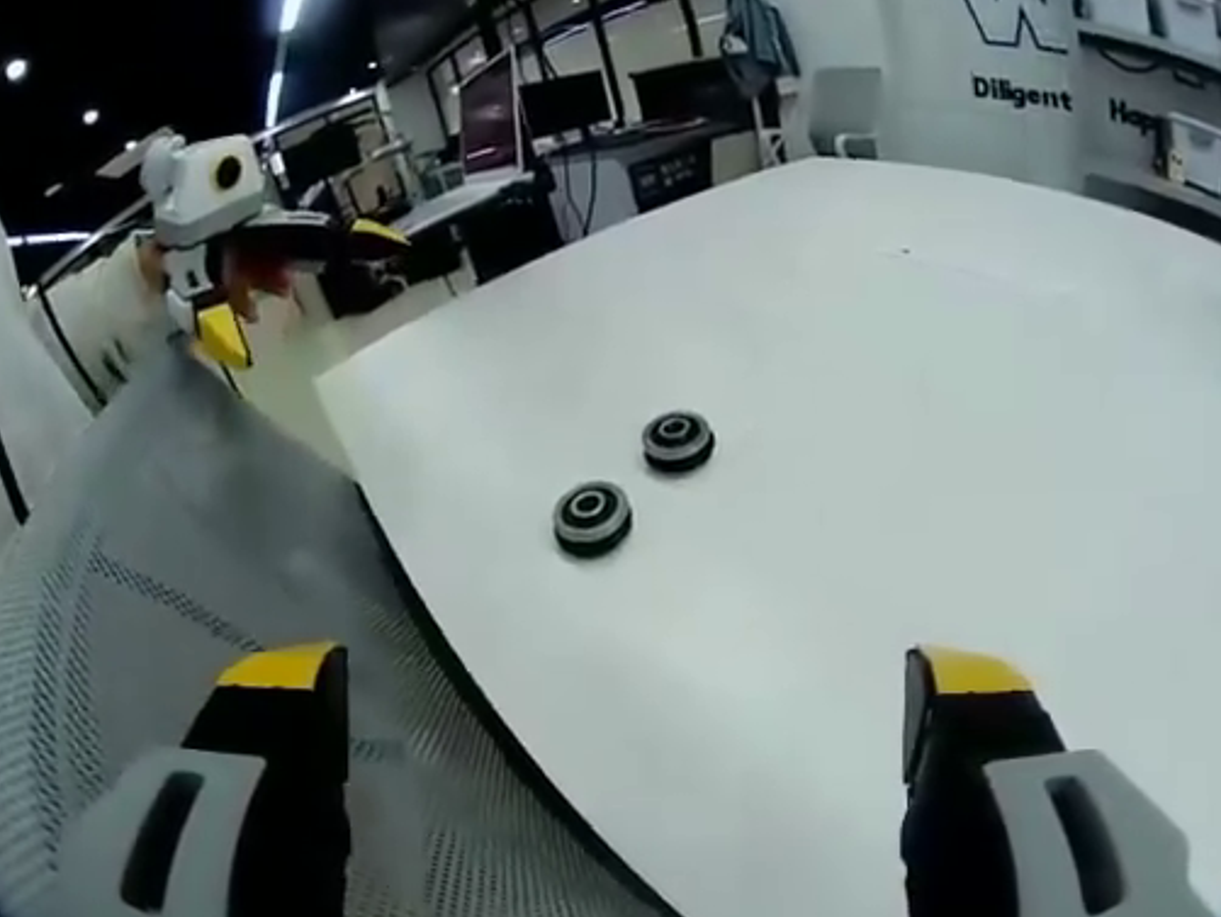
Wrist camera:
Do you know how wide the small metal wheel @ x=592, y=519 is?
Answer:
4.3 centimeters
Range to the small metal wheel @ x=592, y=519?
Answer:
26.6 centimeters
